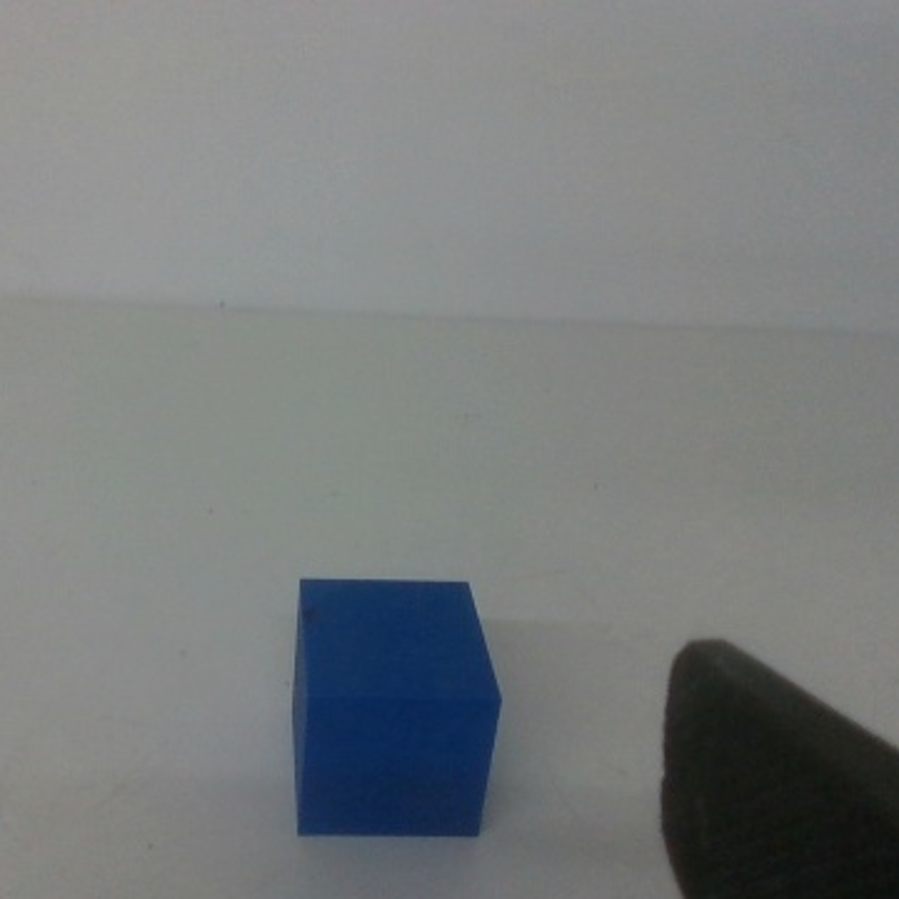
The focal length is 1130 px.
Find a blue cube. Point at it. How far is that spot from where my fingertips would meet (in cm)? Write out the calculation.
Where the fingertips would meet: pixel (342, 727), depth: about 11.9 cm
Blue cube: pixel (398, 690), depth: about 28.7 cm
Ahead = object depth - fingertip depth = 28.7 - 11.9 = 16.8 cm
Right of the fingertips: about 1.9 cm
Down from the fingertips: about 3.1 cm
Straight-line distance = sqrt(ahead^2 + right^2 + down^2) = sqrt(16.8^2 + 1.9^2 + 3.1^2) = 17.2 cm
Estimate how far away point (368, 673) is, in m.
0.293
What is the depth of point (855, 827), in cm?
8.2
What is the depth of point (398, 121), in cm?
58.9
